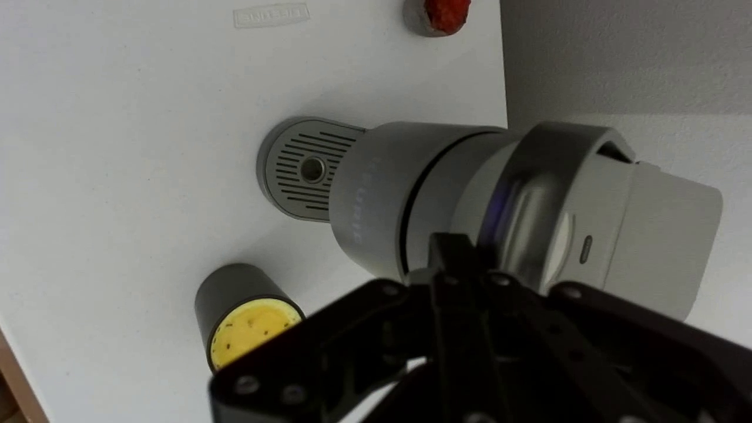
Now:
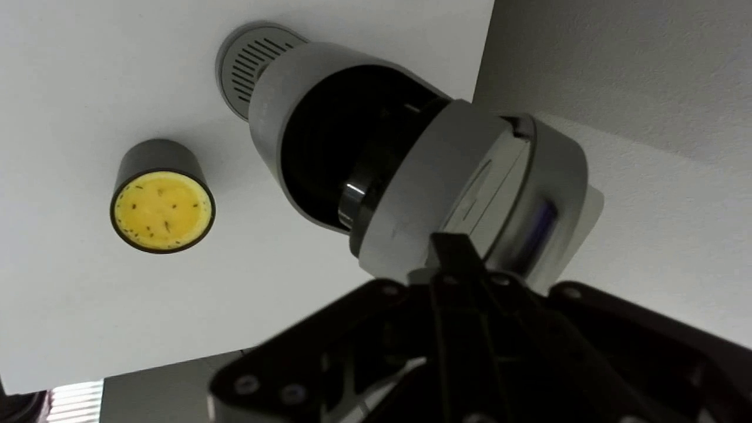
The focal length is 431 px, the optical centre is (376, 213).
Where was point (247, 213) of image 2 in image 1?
hidden
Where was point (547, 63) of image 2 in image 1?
[561, 67]
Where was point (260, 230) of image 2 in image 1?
hidden
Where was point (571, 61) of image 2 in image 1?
[587, 59]
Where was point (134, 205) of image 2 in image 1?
[228, 345]
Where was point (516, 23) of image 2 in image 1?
[515, 40]
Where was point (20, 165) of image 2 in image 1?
[101, 336]
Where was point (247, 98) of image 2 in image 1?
[304, 198]
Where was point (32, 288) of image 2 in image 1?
out of view
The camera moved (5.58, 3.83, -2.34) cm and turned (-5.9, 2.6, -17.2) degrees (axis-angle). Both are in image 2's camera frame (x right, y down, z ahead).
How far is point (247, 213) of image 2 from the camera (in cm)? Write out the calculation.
In image 1: hidden, so can't triangulate
Estimated depth ≈ 55.9 cm
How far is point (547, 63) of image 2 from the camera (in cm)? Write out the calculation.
In image 1: (561, 67)
Lens distortion: small
Corrected for the turn = (561, 67) rotated by (5.9, -2.6, 17.2) degrees = (586, 80)
Shift in x = 586 − 547 = 39 px
Pixels from centre = 586 − 376 = 210 px
Depth = (focal length × move right − pixels from centre × move ahead) / shift = (431 × 5.58 − 210 × (-2.34)) / 39 = (2404.98 − (-491.4)) / 39 = 2896.38 / 39 = 74.3 cm
